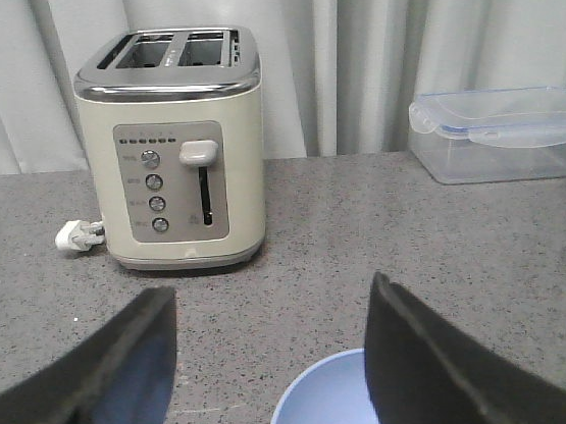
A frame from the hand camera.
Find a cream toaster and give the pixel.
<171, 152>

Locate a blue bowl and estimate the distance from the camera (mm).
<324, 422>, 304mm

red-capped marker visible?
no

